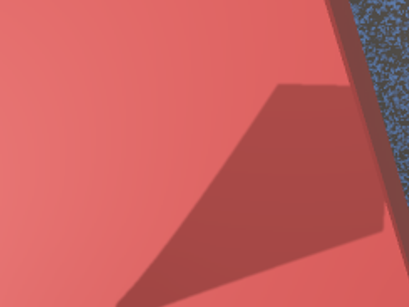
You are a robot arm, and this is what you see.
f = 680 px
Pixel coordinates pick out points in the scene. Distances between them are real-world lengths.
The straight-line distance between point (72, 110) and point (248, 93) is 4 cm.
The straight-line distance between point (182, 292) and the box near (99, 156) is 4 cm.
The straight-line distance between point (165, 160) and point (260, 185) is 2 cm.
